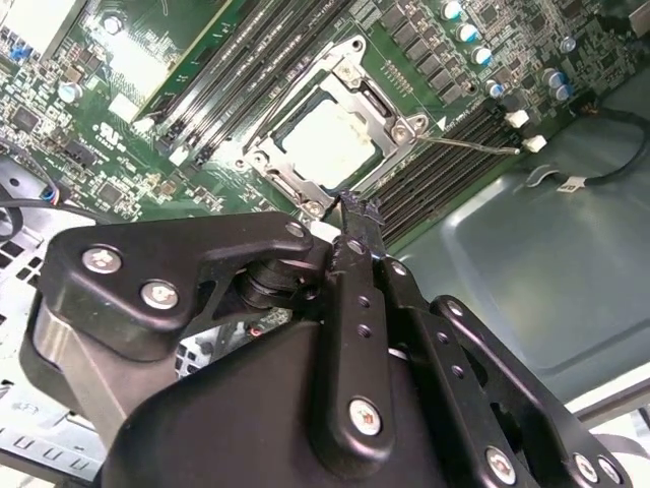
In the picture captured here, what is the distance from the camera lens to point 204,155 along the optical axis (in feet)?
0.769

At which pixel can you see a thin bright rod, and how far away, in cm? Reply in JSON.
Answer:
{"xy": [471, 145], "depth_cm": 23.5}

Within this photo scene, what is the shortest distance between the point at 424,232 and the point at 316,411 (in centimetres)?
22.2

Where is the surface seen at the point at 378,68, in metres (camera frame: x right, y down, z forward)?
(0.030, -0.093, 0.216)

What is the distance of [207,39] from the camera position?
0.183 m

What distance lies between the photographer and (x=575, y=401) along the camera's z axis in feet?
0.452

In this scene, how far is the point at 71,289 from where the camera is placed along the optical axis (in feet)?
0.209

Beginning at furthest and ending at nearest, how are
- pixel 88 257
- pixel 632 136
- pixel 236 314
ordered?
pixel 632 136 → pixel 236 314 → pixel 88 257

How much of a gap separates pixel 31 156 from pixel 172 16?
122 millimetres

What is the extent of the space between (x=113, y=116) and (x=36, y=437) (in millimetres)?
207

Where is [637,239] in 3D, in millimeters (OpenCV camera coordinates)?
(134, -1, 169)

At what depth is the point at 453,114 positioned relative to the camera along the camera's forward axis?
0.230 meters

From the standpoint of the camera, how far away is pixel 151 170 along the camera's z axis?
245 mm

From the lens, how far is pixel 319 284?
0.115 metres

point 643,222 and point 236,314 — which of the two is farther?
point 643,222

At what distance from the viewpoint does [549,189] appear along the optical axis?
223 millimetres

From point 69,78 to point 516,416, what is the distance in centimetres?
25.1
